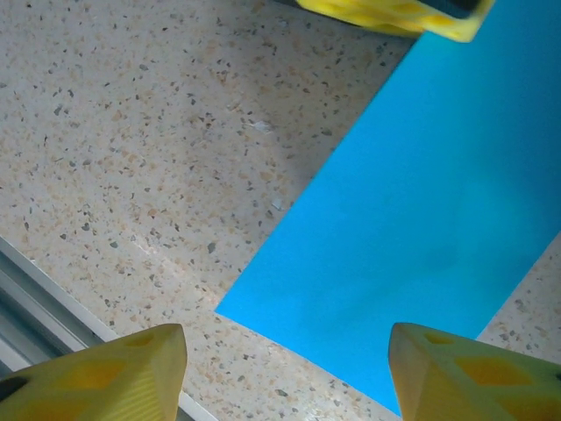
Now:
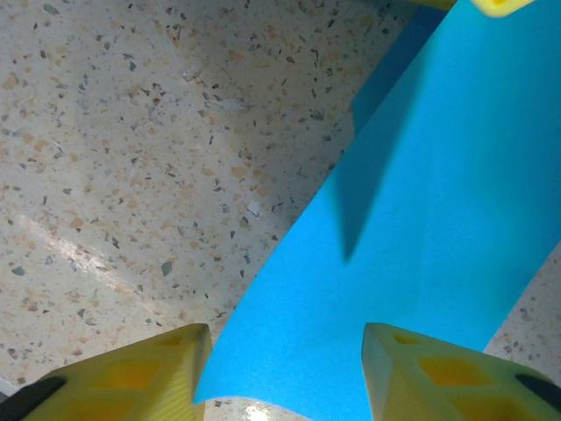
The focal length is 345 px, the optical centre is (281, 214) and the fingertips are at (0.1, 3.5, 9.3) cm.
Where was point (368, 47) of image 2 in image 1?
[368, 77]
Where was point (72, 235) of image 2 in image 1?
[148, 221]
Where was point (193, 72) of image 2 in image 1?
[234, 103]
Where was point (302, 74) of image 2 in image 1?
[315, 101]
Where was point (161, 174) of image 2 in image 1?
[210, 178]
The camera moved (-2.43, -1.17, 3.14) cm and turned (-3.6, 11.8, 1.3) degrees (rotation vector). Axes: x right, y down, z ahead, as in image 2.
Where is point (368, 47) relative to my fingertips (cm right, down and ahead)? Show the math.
Same point in image 1: (368, 77)
Lens distortion: small
With the camera's turn undone = (368, 77) rotated by (3.6, -11.8, -1.3) degrees = (293, 54)
Shift in x = 293 - 368 = -75 px
Pixels from centre = 293 - 281 = 12 px
Depth = (focal length * move right - pixels from centre * move ahead) / shift = (345 * (-2.43) - 12 * 3.14) / (-75) = (-838.35 - 37.68) / (-75) = -876.03 / (-75) = 11.7 cm
Right of the camera = (x - centre x) * depth / focal length = (368 - 281) * 11.7 / 345 = 3.0 cm
Down from the camera = (y - centre y) * depth / focal length = (47 - 214) * 11.7 / 345 = -5.7 cm
Offset = (right, down, depth) - fingertips = (3.0, -5.7, 11.7) - (0.1, 3.5, 9.3) = (2.9, -9.2, 2.4) cm
If I closed now, would that point be between the fingertips? no
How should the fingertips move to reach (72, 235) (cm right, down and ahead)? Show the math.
Same point in image 1: (148, 221)
Lens distortion: small
With the camera's turn undone = (148, 221) rotated by (3.6, -11.8, -1.3) degrees = (58, 203)
Shift in y = 203 - 235 = -32 px
Pixels from centre = 203 - 214 = -11 px
Depth = (focal length * move down - pixels from centre * move ahead) / shift = (345 * (-1.17) - (-11) * 3.14) / (-32) = (-403.65 - (-34.54)) / (-32) = -369.11 / (-32) = 11.5 cm
Right of the camera = (x - centre x) * depth / focal length = (72 - 281) * 11.5 / 345 = -7.0 cm
Down from the camera = (y - centre y) * depth / focal length = (235 - 214) * 11.5 / 345 = 0.7 cm
Offset = (right, down, depth) - fingertips = (-7.0, 0.7, 11.5) - (0.1, 3.5, 9.3) = (-7.1, -2.8, 2.2) cm
If I closed now, would that point be between the fingertips? no
